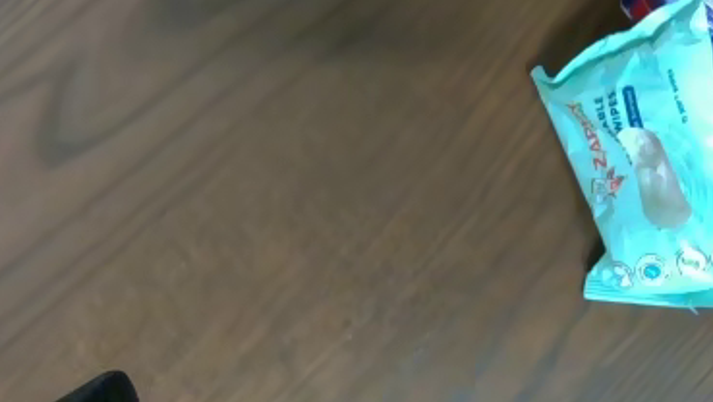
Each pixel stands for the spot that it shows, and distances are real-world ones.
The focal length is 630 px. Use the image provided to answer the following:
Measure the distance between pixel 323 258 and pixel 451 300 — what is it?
6.4 centimetres

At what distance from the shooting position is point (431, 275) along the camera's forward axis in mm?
289

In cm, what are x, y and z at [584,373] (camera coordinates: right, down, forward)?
(10.1, 7.6, 26.8)

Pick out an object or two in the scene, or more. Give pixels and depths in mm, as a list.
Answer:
- teal packet [665, 169]: 230 mm

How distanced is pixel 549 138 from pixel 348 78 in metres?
0.102

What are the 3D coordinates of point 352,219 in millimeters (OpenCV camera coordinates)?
(-1, 9, 301)

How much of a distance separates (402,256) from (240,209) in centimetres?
8.3

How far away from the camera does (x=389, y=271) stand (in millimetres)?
294

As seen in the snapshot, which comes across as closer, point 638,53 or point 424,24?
point 638,53

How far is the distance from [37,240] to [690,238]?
309 millimetres

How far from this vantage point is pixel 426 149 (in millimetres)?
296

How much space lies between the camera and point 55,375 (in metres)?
0.329

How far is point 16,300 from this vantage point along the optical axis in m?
0.338

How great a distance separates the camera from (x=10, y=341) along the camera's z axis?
336mm

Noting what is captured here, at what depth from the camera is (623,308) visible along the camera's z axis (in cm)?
26.6

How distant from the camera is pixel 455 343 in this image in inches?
11.15

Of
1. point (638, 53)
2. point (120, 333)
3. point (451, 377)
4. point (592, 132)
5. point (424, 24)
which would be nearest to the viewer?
point (638, 53)

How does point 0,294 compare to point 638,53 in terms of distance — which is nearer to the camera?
point 638,53
